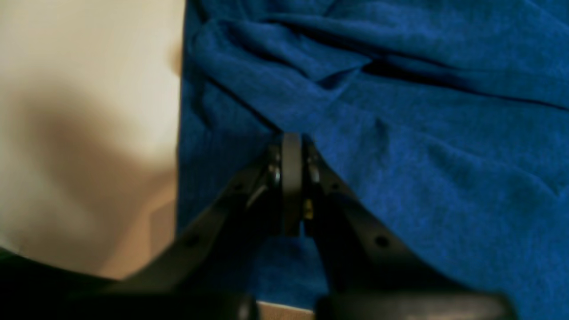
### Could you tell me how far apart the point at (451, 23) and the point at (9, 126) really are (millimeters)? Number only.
256

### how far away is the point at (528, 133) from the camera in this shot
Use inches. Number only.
5.1

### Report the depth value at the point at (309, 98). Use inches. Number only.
4.8

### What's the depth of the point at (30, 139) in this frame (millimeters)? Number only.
141

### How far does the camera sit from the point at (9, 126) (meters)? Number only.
0.141

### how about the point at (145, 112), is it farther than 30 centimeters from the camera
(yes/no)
No

